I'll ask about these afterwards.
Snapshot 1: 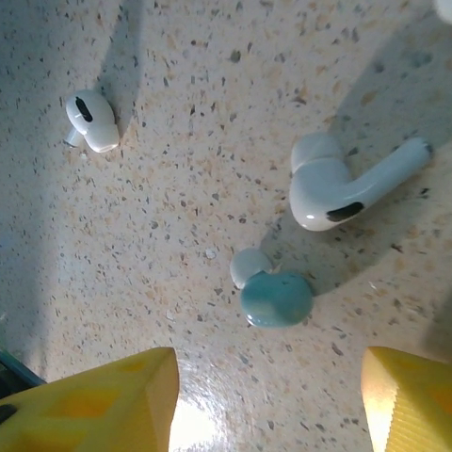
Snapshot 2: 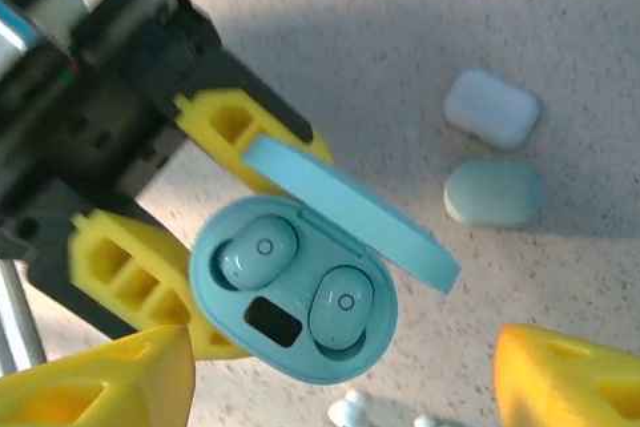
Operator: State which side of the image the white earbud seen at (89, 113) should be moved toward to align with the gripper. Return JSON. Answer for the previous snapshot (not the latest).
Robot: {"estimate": "right"}
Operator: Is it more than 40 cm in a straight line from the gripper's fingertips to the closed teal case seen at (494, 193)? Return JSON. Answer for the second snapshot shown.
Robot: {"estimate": false}
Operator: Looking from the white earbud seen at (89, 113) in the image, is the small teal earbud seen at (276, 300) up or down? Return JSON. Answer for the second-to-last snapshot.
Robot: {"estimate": "down"}
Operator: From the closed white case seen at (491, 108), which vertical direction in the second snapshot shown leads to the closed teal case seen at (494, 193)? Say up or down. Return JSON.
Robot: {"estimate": "down"}
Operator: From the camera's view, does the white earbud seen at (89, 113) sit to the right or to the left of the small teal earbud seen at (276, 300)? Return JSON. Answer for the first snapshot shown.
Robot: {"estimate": "left"}
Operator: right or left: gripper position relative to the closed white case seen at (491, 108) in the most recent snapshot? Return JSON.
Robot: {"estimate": "left"}
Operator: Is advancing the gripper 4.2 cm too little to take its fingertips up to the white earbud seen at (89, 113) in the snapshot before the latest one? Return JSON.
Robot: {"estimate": true}
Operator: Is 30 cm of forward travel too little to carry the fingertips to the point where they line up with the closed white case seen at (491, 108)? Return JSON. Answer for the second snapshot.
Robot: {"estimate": false}
